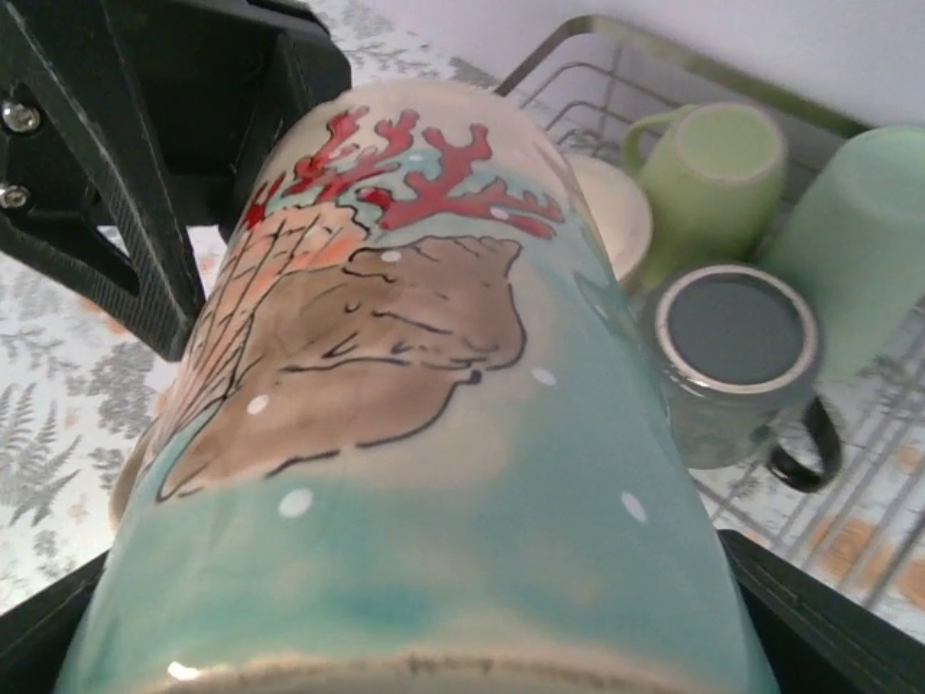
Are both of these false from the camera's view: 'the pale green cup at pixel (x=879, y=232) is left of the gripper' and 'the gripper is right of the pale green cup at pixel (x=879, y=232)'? Yes
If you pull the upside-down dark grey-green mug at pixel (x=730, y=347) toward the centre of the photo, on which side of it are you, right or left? Left
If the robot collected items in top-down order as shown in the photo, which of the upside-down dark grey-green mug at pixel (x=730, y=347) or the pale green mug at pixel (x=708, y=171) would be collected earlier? The pale green mug
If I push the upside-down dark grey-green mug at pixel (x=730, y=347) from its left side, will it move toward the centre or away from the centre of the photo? Away from the centre
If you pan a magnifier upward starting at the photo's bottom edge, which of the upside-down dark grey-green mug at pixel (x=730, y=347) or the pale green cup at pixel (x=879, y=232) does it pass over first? The upside-down dark grey-green mug
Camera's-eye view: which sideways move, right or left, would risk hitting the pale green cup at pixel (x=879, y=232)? Right
